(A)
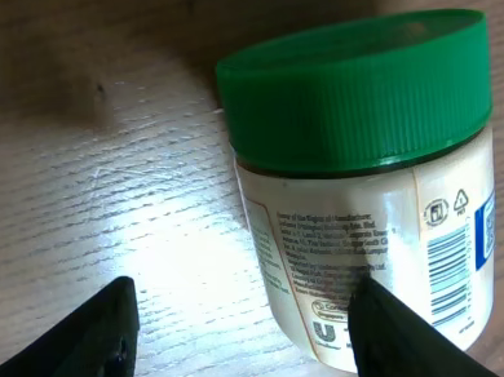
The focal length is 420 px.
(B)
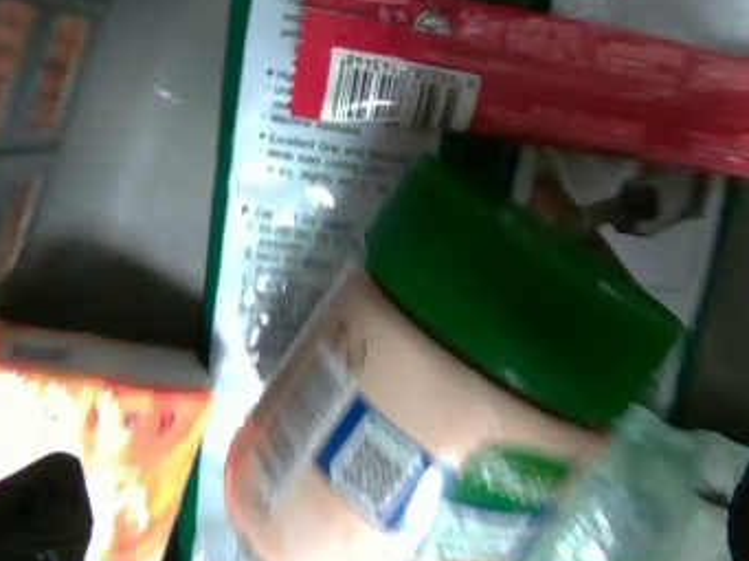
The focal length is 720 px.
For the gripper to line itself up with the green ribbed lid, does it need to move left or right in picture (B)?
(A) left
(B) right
B
